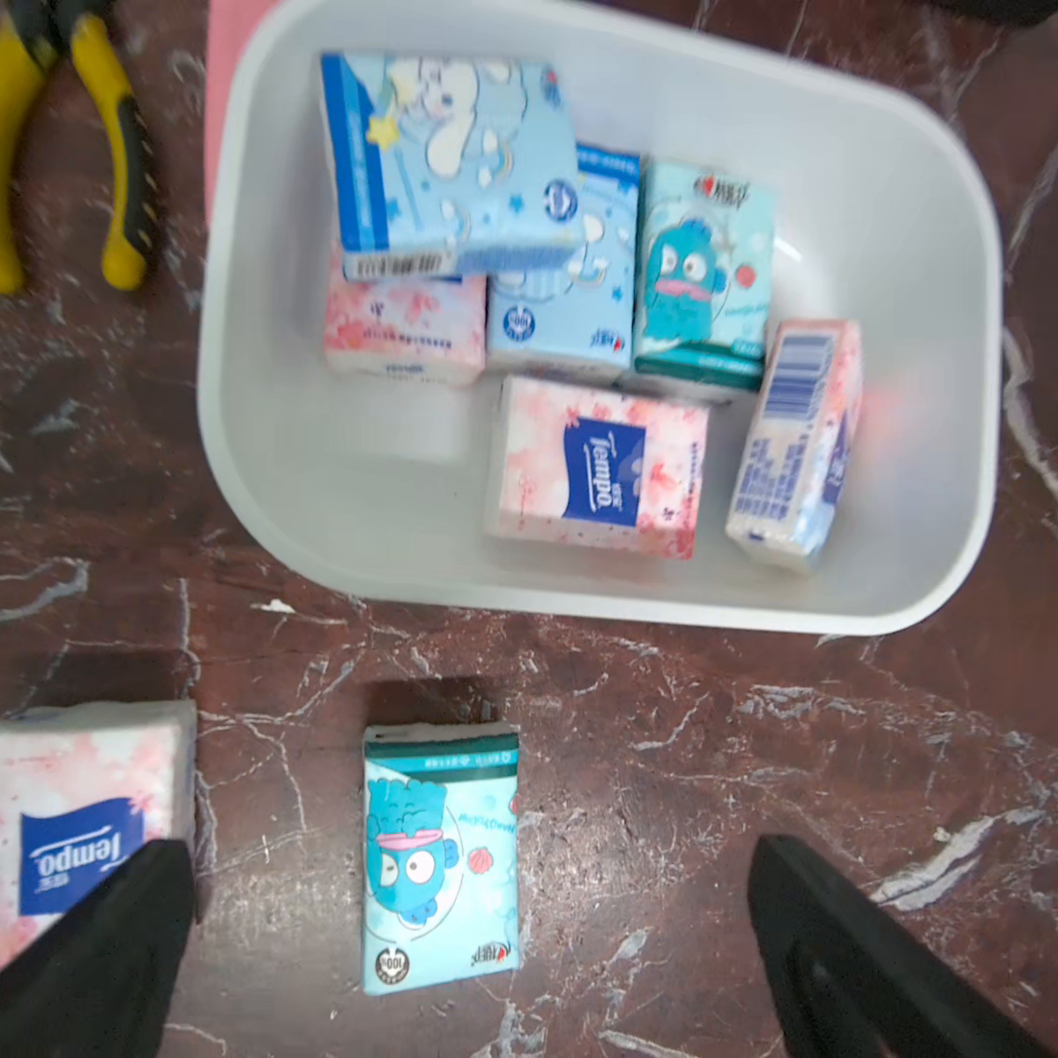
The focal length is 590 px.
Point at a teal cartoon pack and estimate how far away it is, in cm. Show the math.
Position in the image: (438, 773)
Endpoints: (364, 860), (516, 857)
Size in the image = √((516 − 364)² + (860 − 857)²) = 152 px
Real size ≈ 5.0 cm
Distance from the camera = focal length × real size ÷ size in the image = 590 × 5.0 ÷ 152 = 19.4 cm
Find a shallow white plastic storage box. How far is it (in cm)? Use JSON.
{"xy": [350, 465], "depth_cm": 21.5}
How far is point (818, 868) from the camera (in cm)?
8.2
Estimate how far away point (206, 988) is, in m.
0.20
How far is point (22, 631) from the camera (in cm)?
19.8
